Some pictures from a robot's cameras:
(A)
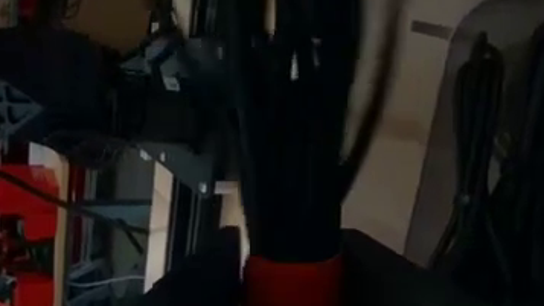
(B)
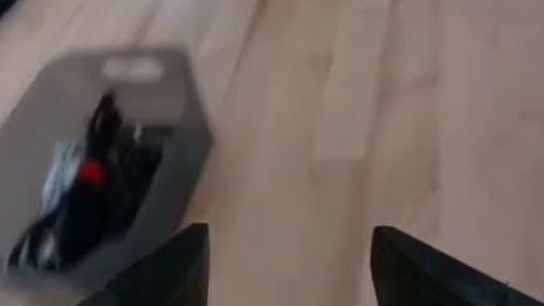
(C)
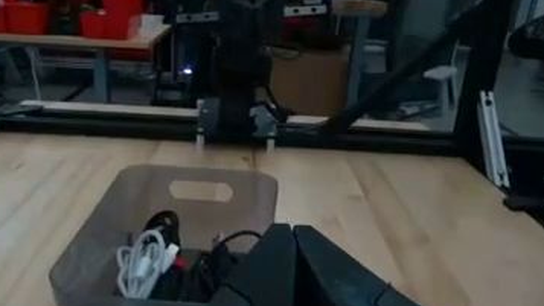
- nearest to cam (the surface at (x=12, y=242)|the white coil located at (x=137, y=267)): white coil located at (x=137, y=267)
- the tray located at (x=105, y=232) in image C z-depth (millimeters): 386
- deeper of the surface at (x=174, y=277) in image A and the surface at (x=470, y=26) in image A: surface at (x=470, y=26) in image A
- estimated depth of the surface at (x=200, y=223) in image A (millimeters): 433
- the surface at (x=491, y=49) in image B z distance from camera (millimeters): 420
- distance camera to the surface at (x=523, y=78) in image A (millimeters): 170
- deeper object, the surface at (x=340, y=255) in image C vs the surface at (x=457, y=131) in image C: surface at (x=457, y=131) in image C
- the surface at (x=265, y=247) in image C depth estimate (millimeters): 92
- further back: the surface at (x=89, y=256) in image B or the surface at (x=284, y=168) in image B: surface at (x=284, y=168) in image B
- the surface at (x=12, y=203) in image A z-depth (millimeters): 1785
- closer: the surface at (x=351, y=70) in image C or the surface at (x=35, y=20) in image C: surface at (x=35, y=20) in image C
